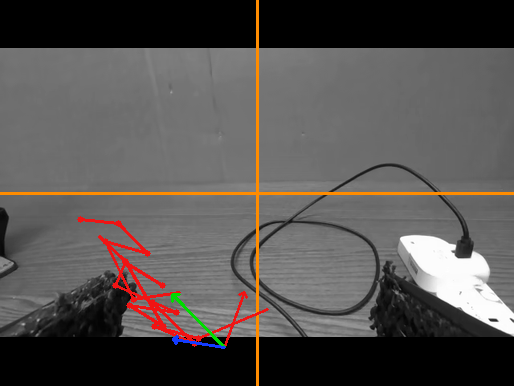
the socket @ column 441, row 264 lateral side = right
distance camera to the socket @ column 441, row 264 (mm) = 274
